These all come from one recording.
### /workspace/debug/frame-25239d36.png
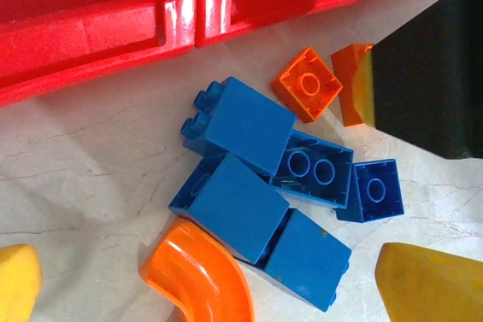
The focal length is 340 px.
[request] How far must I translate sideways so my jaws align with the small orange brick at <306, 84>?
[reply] right 5.8 cm
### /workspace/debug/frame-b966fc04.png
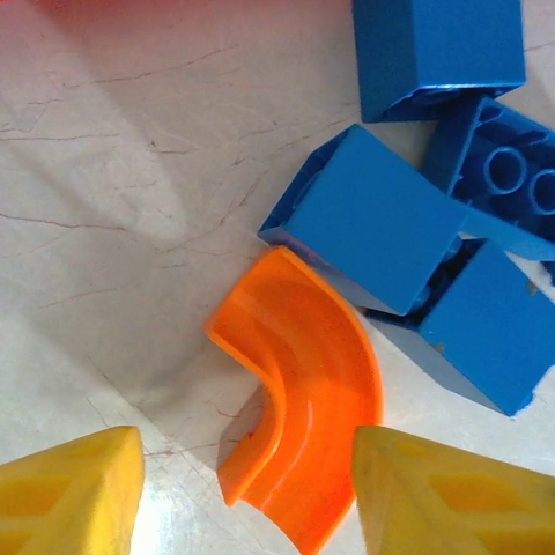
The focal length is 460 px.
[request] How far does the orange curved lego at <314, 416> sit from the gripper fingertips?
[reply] around 4.0 cm
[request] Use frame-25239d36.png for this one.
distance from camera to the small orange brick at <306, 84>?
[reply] around 19.3 cm
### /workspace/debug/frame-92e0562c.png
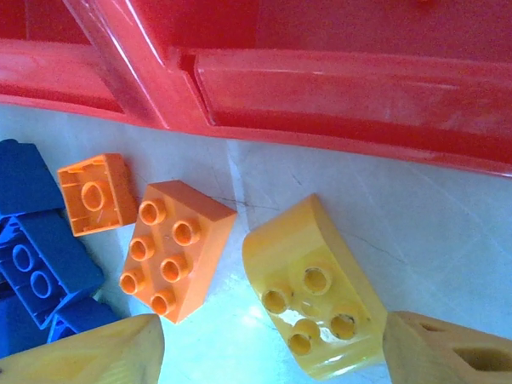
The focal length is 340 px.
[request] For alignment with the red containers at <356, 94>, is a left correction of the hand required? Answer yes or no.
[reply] no
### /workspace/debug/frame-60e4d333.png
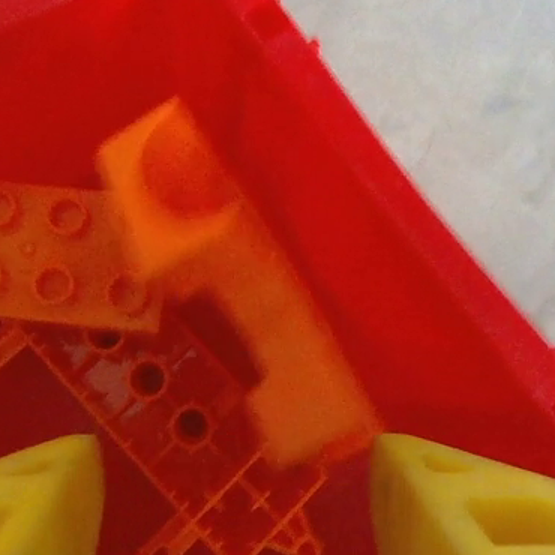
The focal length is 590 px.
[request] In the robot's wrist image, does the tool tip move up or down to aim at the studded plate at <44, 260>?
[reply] up
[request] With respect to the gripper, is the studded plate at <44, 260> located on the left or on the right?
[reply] left
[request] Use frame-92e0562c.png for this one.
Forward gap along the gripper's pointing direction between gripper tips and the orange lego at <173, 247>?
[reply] around 3.8 cm
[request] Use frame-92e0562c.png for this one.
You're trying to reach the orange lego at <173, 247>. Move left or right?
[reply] left
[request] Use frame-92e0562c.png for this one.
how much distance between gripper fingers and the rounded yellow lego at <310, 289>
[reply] around 1.9 cm
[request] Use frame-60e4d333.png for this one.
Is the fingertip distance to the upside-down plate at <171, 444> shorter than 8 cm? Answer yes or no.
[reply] yes
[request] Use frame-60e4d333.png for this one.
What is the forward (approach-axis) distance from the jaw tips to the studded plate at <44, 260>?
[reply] around 4.7 cm
